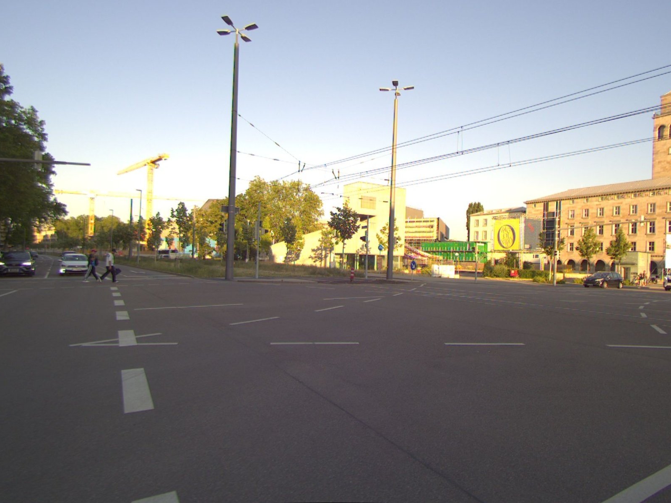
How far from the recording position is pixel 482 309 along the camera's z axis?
12.0 m

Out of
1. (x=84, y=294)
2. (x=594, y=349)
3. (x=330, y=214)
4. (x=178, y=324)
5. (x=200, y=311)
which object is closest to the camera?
(x=594, y=349)

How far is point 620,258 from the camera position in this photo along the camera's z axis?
5629 cm

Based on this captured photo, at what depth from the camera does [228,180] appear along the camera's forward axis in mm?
24302

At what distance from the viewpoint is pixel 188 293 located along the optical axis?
14.4 meters

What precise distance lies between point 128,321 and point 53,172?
3894 cm

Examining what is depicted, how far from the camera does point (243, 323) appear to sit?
8561mm

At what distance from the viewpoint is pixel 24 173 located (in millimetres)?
42287

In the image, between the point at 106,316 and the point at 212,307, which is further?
the point at 212,307

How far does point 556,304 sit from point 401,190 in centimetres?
5647

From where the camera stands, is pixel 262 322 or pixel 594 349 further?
pixel 262 322

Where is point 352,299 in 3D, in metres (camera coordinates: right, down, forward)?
(0.55, 1.50, 13.47)

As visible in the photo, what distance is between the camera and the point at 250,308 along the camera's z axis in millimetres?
10925

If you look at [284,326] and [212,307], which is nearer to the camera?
[284,326]

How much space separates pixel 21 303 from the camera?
10952 mm

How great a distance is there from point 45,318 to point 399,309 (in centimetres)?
827

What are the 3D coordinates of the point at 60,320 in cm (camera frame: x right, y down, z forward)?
(-556, 134, 833)

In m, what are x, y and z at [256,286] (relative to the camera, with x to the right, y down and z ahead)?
(-3.31, 1.43, 17.28)

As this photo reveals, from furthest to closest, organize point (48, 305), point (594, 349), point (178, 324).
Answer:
1. point (48, 305)
2. point (178, 324)
3. point (594, 349)

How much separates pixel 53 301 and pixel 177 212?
26300 millimetres

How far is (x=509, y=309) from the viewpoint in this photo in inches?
469

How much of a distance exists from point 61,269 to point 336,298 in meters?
23.0

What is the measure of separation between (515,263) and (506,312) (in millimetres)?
52859
